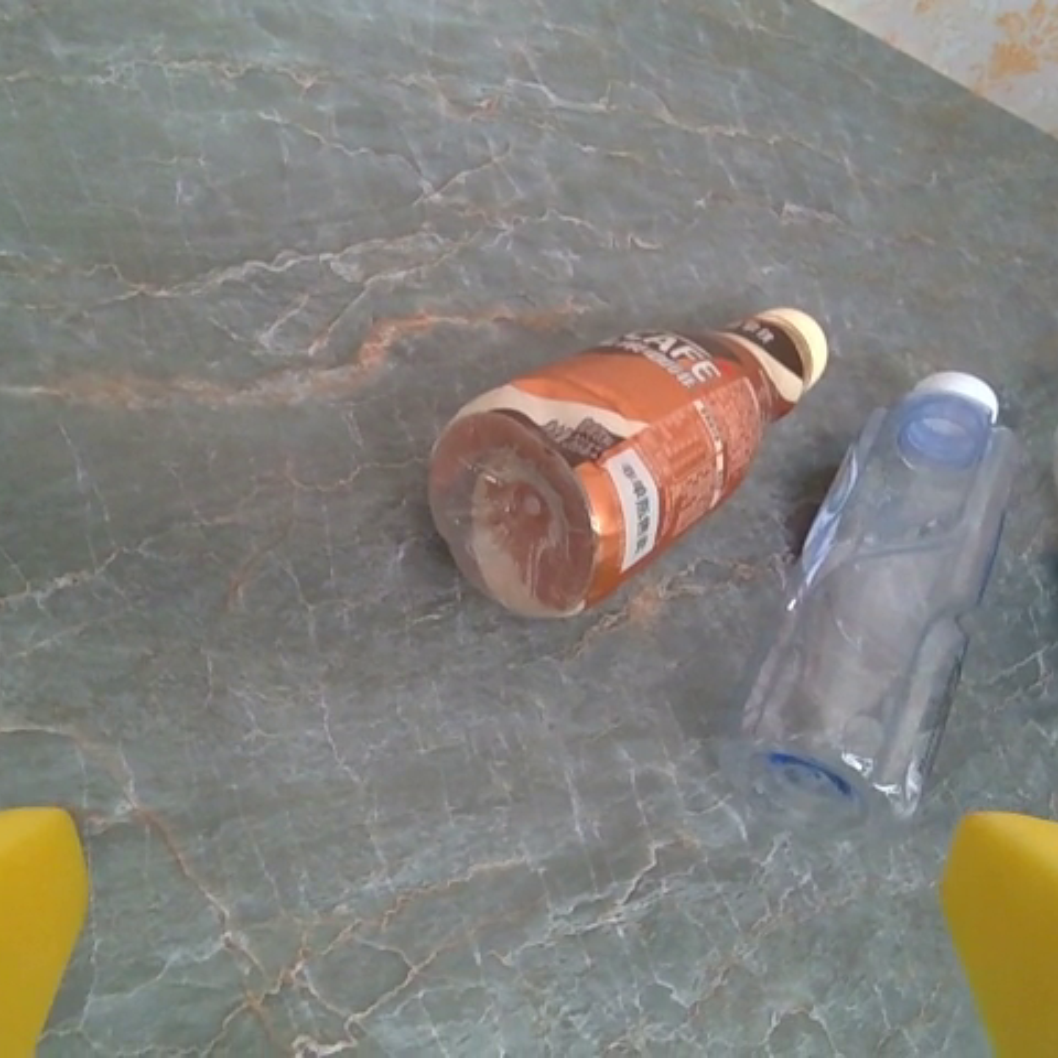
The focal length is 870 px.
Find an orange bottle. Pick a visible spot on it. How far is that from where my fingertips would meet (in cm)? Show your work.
Where the fingertips would meet: at (511, 851), depth ~ 9.4 cm
Orange bottle: at (578, 468), depth ~ 19.6 cm
Forward = object depth - fingertip depth = 19.6 - 9.4 = 10.2 cm
Right of the fingertips ~ 1.6 cm
Down from the fingertips ~ -4.9 cm
Distance = sqrt(forward**2 + right**2 + down**2) = sqrt(10.2**2 + 1.6**2 + (-4.9)**2) = 11.4 cm
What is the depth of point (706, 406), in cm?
22.7
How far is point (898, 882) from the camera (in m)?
0.281
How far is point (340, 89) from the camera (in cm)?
28.3
